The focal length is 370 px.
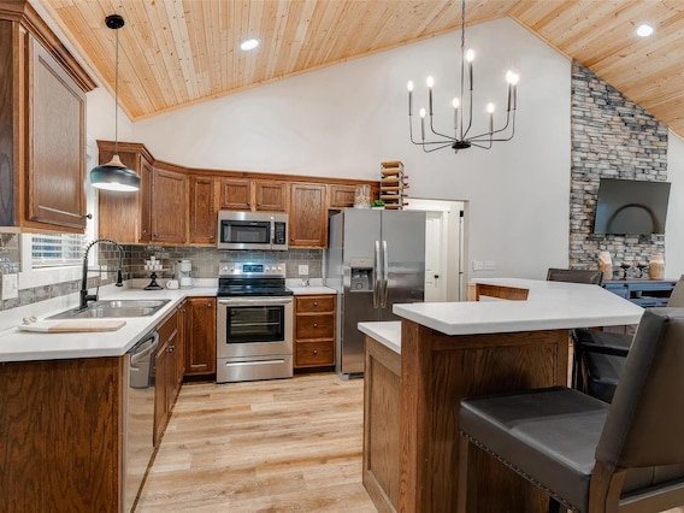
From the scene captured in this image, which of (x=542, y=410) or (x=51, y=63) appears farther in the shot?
(x=51, y=63)

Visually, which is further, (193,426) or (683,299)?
(193,426)

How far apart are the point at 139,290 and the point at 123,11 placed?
7.88 feet

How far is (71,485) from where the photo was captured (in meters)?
1.45

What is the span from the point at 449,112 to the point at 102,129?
4.11 metres

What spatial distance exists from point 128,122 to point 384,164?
9.40ft

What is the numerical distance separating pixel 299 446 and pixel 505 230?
416 cm

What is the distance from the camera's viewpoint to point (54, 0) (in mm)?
2082

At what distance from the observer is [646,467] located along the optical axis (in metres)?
1.02

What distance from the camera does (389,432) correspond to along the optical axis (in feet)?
5.71

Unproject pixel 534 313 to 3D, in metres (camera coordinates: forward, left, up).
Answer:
(1.43, -0.73, -0.22)

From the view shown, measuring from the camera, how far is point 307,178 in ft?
14.0

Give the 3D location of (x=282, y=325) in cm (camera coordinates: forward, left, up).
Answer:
(384, 63, -73)

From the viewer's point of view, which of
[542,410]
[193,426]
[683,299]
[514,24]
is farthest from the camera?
[514,24]

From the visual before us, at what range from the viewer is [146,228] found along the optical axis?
348 cm

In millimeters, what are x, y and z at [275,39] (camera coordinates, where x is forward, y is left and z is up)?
(3483, 638, 2064)

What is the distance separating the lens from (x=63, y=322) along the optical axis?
5.99 ft

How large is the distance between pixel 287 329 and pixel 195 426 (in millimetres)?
1316

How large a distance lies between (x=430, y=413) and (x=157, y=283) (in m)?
3.40

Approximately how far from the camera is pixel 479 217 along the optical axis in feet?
17.1

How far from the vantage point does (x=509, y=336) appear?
156 centimetres

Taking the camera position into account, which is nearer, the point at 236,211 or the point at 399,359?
the point at 399,359

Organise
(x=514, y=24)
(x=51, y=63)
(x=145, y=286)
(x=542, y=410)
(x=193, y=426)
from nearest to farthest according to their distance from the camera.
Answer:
(x=542, y=410)
(x=51, y=63)
(x=193, y=426)
(x=145, y=286)
(x=514, y=24)
